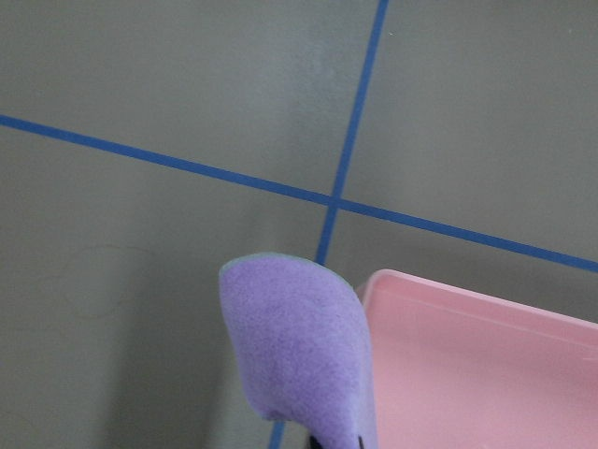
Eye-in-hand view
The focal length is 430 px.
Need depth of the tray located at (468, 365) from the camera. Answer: 41.0 cm
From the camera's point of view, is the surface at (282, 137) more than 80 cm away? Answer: no
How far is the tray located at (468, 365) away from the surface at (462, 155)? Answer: 20.8 cm
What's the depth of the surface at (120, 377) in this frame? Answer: 39.2 cm
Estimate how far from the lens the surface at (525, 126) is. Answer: 45.6 cm
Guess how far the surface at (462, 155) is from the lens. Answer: 44.6 cm
